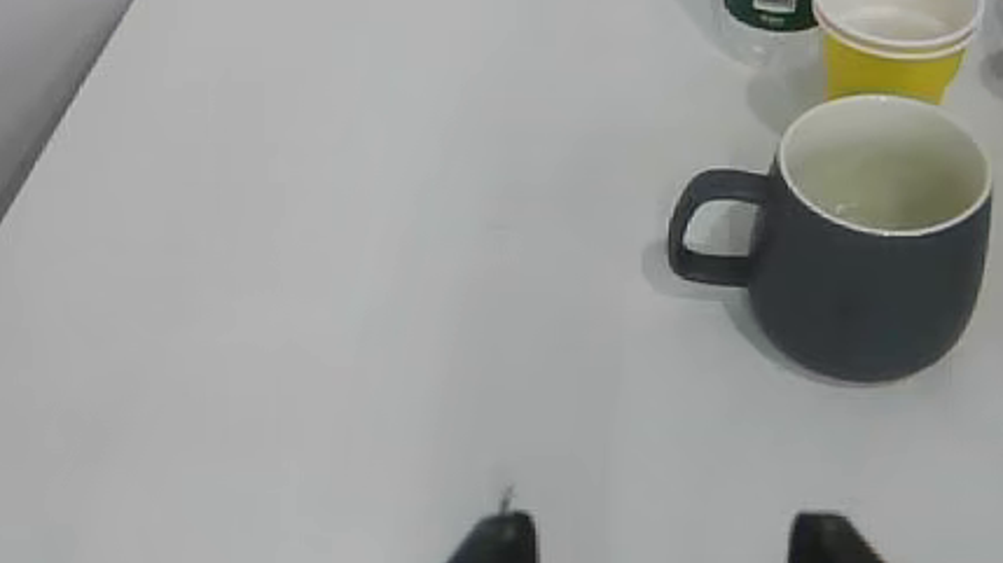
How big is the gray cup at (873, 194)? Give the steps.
Physical size ≈ 10.7 cm
Opposite edges: (768, 335), (938, 109)
Size in pixels = √((938 - 768)² + (335 - 109)²) = 283 px
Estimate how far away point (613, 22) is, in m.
0.62
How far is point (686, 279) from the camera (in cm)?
46.9
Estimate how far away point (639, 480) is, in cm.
41.3
